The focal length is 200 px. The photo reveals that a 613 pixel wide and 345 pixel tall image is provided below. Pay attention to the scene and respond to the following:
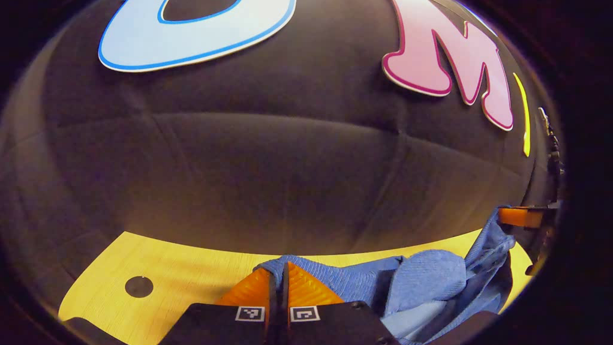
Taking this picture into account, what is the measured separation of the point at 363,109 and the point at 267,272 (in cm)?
20.1

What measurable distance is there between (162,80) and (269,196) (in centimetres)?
21.4

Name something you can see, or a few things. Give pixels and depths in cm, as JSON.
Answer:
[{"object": "table", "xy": [176, 260], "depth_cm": 23.4}]

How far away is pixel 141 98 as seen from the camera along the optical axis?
0.152 m

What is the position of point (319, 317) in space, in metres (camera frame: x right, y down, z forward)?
(0.009, 0.072, 0.062)

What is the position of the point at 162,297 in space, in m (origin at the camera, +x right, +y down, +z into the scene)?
(-0.196, 0.204, 0.157)

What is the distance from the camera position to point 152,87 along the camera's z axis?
0.490 feet

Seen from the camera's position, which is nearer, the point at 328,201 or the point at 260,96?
the point at 260,96

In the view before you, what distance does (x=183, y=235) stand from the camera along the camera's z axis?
0.258m

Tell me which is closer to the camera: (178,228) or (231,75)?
(231,75)

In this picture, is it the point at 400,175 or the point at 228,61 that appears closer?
the point at 228,61

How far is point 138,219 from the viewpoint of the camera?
234 mm

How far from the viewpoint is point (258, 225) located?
0.848 feet

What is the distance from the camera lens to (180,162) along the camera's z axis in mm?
199

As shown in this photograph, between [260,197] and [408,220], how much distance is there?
24.9cm

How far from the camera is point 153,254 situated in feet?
0.756

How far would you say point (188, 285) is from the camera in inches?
7.67

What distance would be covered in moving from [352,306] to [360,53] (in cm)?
24.5
